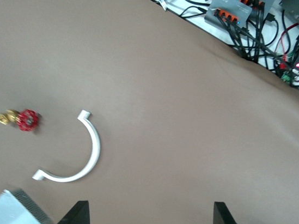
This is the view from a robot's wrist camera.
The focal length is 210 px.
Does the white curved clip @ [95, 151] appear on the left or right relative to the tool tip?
Left.
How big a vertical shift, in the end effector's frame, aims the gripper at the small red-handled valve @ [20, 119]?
6.7 cm up.
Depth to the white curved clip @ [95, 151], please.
48.8 cm.
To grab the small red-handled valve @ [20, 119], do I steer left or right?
Left.
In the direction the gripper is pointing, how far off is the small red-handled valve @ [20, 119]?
30.8 cm.
